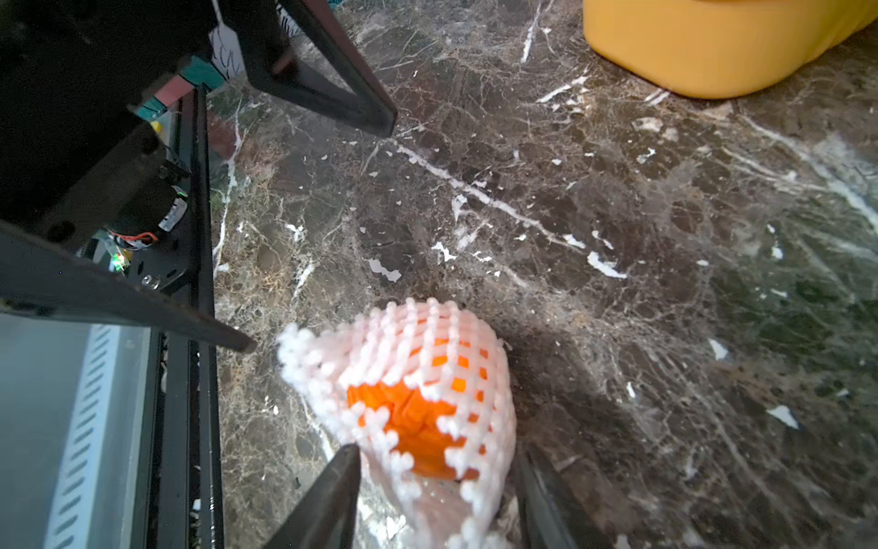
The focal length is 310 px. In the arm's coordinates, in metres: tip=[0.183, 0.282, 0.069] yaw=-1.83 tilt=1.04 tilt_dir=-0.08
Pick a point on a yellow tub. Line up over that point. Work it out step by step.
Yellow tub: at (711, 48)
Where the gripper would land: (436, 457)
Error right in the picture ≈ 0.147 m
Error up in the picture ≈ 0.180 m
Picture right, in the arm's axes = (cos(yaw), sin(yaw)) = (cos(-1.83), sin(-1.83)) = (-0.256, -0.967)
Picture up, in the arm's axes = (-sin(yaw), cos(yaw)) = (0.967, -0.256)
Move = error right × picture right + error up × picture up = 0.147 × (-0.256, -0.967) + 0.180 × (0.967, -0.256) = (0.136, -0.188) m
Target = tip + move = (0.183, 0.282) + (0.136, -0.188) = (0.319, 0.094) m
Distance to move = √(0.136² + (-0.188)²) = 0.232 m
Lined up to begin with (within 0.02 m)? 0.232 ≥ 0.02, so no
